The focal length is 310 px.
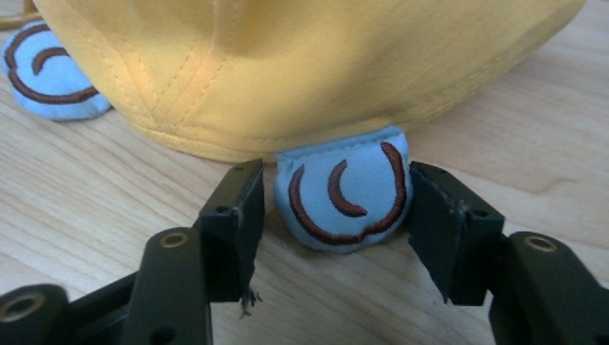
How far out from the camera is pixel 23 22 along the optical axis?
158mm

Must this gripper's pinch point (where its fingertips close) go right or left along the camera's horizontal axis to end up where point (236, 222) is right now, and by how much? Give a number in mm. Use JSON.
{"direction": "left", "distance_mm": 24}

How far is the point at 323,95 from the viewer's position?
0.284 feet

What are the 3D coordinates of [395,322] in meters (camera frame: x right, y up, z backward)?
(0.028, -0.046, -0.095)

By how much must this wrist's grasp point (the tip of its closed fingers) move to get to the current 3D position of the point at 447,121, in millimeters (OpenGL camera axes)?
(52, 28, -20)

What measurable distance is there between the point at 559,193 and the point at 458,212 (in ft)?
0.258

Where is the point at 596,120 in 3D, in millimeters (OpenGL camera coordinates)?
(125, 22, -133)

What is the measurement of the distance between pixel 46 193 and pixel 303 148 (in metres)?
0.098

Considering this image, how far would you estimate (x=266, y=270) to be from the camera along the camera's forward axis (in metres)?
0.103

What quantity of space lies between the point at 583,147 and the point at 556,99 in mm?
25

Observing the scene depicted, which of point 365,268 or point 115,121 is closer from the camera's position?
point 365,268

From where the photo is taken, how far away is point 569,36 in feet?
0.519

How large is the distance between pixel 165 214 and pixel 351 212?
66 mm

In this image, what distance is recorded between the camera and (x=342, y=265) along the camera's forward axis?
104 mm

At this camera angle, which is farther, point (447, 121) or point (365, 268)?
point (447, 121)

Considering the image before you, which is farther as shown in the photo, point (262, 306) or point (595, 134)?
point (595, 134)

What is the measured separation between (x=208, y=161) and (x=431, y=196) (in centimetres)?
8.3

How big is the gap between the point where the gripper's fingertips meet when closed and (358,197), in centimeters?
1.9

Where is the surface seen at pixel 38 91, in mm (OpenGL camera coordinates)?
(-108, 33, -125)

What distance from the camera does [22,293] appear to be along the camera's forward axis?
52 millimetres

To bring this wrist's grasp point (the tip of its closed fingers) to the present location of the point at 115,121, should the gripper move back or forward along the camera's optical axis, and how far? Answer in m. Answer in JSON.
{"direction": "forward", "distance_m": 0.019}

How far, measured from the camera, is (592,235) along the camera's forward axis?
0.109m

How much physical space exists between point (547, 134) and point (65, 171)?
19.5 centimetres

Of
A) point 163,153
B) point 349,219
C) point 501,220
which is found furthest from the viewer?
point 163,153

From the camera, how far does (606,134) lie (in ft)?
0.425

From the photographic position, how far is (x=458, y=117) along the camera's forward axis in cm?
13.3

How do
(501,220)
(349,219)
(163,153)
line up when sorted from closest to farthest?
(501,220) < (349,219) < (163,153)
